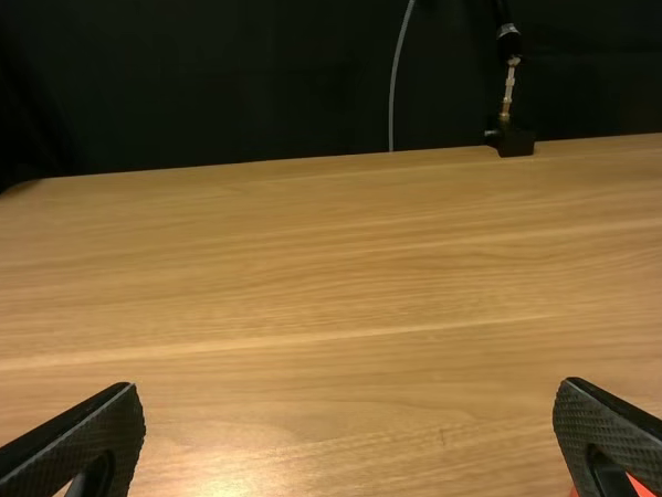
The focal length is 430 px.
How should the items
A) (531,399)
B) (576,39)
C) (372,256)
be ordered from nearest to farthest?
(531,399) → (372,256) → (576,39)

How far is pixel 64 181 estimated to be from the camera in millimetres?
576

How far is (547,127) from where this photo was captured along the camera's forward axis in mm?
698

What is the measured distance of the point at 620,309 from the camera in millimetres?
314

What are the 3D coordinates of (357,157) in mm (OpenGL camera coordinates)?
(36, 124, -588)

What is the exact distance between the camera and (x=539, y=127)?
698mm

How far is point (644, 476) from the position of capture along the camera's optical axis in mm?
57

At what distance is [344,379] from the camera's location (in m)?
0.277

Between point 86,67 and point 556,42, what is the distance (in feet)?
2.230

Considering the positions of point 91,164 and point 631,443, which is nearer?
point 631,443

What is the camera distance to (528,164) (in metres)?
0.543

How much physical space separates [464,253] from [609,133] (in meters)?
0.513

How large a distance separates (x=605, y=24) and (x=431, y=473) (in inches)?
27.33

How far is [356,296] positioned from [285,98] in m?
0.410

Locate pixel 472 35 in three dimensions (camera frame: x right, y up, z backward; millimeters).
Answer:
(205, 308, -617)

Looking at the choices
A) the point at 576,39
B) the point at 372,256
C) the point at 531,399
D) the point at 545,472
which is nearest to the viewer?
the point at 545,472

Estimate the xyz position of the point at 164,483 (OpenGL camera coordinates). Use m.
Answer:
(-0.087, -0.123, -0.226)

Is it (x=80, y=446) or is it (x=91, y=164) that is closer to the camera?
(x=80, y=446)

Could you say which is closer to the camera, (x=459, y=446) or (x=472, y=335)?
(x=459, y=446)

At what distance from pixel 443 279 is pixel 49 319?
0.318 meters

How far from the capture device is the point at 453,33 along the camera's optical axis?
61.5 cm

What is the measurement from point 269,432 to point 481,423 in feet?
0.400

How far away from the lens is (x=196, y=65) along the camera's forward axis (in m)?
0.616
